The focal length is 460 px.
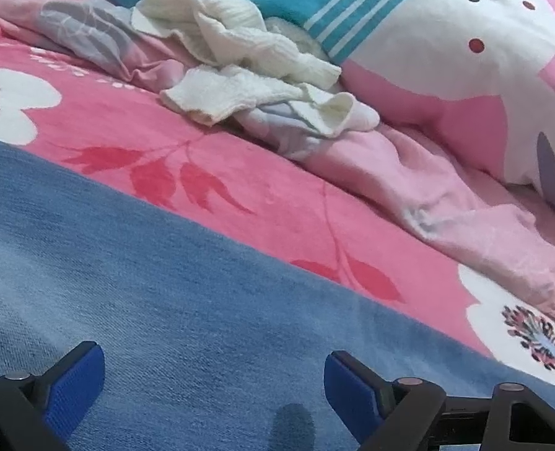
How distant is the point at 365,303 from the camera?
253 millimetres

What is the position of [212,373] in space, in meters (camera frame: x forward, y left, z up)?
(0.161, 0.023, -0.053)

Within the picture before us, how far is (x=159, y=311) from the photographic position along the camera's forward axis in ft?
0.57

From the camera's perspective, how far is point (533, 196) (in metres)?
0.66

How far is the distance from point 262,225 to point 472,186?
0.42 meters

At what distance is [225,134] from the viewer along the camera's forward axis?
1.629 feet

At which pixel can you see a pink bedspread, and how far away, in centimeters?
(149, 131), 40.5 centimeters

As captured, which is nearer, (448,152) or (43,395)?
(43,395)

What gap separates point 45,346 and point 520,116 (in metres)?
0.64

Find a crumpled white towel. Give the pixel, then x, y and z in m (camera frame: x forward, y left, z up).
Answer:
(248, 51), at (0.524, 0.030, 0.206)

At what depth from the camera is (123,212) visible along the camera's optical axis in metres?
0.21

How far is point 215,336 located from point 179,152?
24.9 centimetres

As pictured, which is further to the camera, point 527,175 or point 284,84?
point 527,175

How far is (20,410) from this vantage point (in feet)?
0.23

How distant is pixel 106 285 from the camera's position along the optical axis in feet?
0.57

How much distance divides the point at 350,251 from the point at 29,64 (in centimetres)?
37.6

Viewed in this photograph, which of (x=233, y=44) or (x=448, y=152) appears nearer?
(x=233, y=44)

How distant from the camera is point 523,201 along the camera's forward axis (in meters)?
0.65

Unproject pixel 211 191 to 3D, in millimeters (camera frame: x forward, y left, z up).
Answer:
(345, 49, 25)
